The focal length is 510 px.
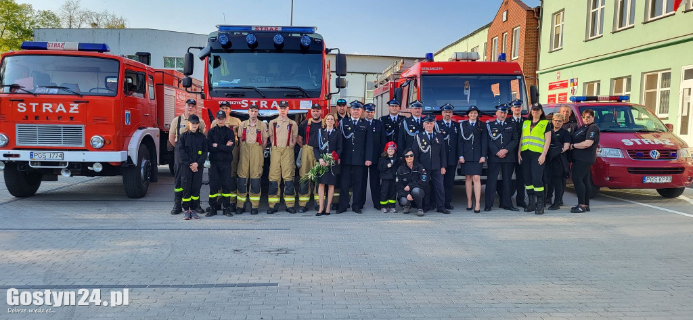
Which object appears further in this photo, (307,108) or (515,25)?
(515,25)

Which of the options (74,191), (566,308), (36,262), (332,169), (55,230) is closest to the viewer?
(566,308)

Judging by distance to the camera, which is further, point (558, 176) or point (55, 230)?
point (558, 176)

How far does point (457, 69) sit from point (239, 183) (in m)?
4.66

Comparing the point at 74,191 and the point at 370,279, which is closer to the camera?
the point at 370,279

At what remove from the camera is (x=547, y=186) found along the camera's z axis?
30.8 ft

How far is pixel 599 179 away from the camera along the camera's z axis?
9.70 meters

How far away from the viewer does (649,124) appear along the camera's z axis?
10258mm

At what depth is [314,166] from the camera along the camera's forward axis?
856cm

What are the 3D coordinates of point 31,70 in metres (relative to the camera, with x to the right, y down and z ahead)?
(-5.44, -1.55, 8.78)

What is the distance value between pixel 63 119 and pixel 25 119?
621 mm

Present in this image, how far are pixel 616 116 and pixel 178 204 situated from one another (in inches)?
340

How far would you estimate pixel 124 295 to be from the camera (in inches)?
177

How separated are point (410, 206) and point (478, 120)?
1.95 meters

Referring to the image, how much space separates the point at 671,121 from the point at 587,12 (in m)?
6.75

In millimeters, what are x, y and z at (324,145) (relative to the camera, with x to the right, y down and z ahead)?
(-363, -235, 8398)

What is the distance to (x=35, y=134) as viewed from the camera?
8609mm

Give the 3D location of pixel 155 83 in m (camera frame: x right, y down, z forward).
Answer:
(-4.20, -1.68, 11.19)

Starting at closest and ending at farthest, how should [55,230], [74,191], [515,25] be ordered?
[55,230], [74,191], [515,25]

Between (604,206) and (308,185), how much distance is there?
552 centimetres

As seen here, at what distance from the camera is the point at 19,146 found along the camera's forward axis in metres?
8.61

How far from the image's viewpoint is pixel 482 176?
916 cm

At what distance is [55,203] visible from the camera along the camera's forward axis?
9258 millimetres
